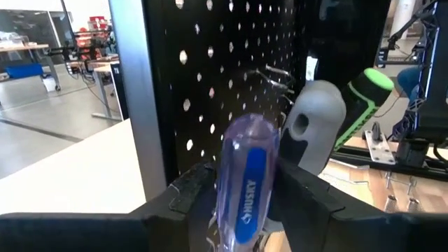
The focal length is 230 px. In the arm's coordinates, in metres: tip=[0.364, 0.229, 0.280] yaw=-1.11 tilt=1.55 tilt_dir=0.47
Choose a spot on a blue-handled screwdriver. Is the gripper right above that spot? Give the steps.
Blue-handled screwdriver: pixel (246, 185)
Spot straight below the gripper: (246, 167)
Gap right in the image: about 0.000 m
Gap up in the image: about -0.012 m
Image right, in the arm's axes = (cos(yaw), sin(yaw)) = (cos(-1.11), sin(-1.11)) = (0.445, -0.896)
Image up, in the arm's axes = (-sin(yaw), cos(yaw)) = (0.896, 0.445)
Move = gap right * image right + gap up * image up = 0.000 * (0.445, -0.896) + (-0.012) * (0.896, 0.445) = (-0.011, -0.005) m
Target = tip + move = (0.364, 0.229) + (-0.011, -0.005) = (0.353, 0.224) m
Length of the move = sqrt((-0.011)^2 + (-0.005)^2) = 0.012 m
Lined up (within 0.02 m)? 0.012 < 0.02, so yes
